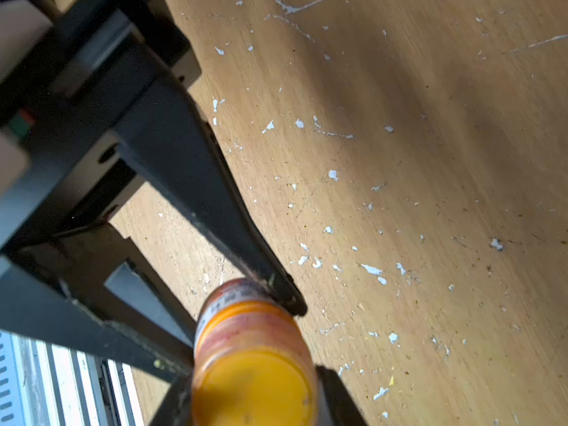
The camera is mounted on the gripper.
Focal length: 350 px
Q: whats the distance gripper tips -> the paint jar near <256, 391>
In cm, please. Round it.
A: 2
